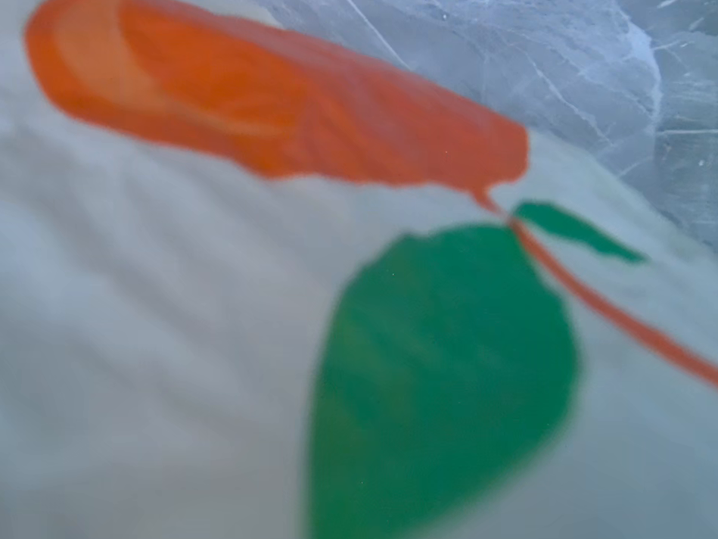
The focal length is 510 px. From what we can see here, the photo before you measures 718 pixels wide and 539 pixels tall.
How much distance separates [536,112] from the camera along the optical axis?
229 mm

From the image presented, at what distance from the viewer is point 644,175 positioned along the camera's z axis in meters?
0.222

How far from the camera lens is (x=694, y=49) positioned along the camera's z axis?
0.233 meters

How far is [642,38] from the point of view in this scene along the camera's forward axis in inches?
9.25

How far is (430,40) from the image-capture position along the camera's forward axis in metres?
0.237

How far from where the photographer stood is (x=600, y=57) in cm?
23.3

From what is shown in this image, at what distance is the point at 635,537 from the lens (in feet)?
0.282

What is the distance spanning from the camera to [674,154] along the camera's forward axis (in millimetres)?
224

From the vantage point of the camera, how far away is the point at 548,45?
0.771 feet
